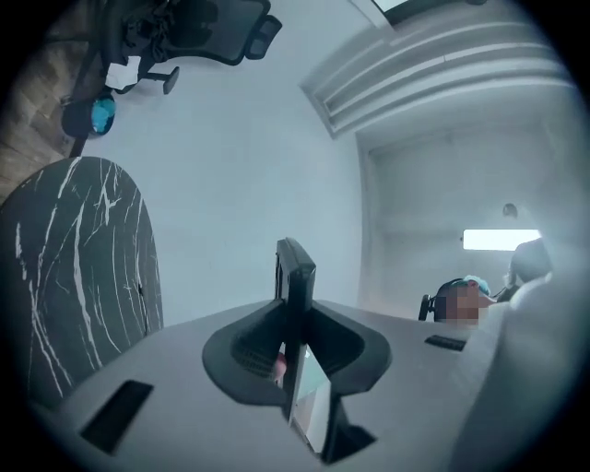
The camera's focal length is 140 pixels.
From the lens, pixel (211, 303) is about 26.8 inches away.
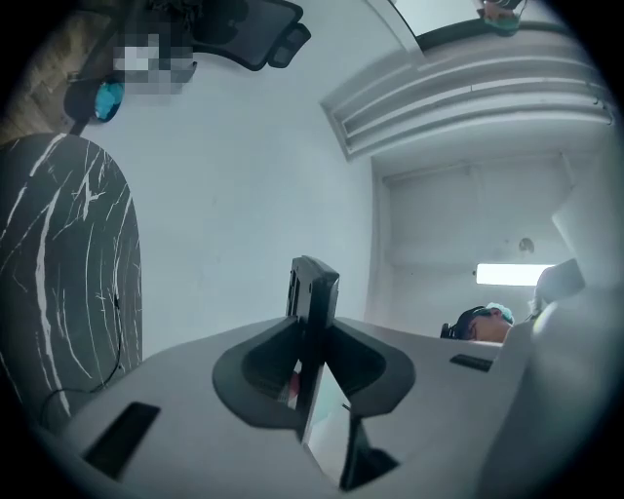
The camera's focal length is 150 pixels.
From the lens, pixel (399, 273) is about 81.3 inches away.
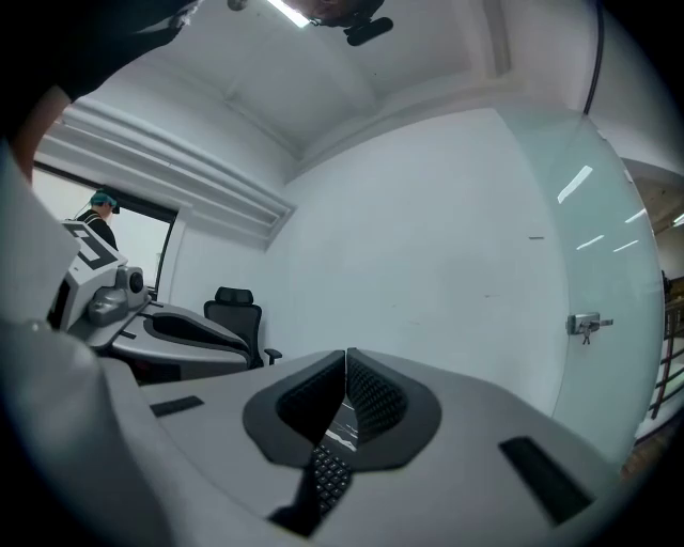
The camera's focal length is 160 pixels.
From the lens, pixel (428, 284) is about 31.0 inches away.
